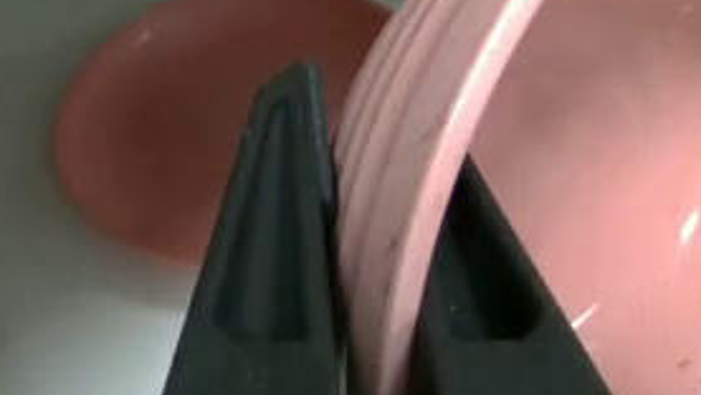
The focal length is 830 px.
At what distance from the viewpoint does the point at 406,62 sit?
10.0cm

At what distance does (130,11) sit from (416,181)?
39.3 cm

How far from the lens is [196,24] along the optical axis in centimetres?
41.1

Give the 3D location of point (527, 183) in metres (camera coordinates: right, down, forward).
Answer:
(0.034, -0.003, 0.165)

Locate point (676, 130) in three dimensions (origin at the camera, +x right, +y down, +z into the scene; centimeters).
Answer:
(6.5, -1.4, 17.3)

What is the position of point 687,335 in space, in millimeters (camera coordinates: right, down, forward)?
(69, 28, 179)

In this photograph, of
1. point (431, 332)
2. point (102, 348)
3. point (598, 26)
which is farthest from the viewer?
point (102, 348)

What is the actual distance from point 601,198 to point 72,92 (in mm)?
283

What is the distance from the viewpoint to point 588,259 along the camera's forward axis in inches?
6.90

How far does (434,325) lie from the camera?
84 millimetres

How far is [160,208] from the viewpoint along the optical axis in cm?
34.1

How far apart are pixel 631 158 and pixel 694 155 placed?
0.045 feet

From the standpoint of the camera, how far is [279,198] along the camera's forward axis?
0.098 metres

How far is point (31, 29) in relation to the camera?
0.437 meters

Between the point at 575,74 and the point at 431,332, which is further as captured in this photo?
the point at 575,74

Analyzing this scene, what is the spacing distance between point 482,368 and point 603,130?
0.330 feet

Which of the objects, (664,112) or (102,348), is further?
(102,348)

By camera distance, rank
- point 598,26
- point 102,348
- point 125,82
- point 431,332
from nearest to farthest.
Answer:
point 431,332
point 598,26
point 102,348
point 125,82

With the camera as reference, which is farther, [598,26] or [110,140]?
[110,140]

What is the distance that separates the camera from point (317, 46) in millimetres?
406

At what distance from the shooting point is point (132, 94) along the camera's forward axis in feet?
1.272

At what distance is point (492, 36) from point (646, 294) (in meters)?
0.111

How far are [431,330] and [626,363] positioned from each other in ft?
0.355
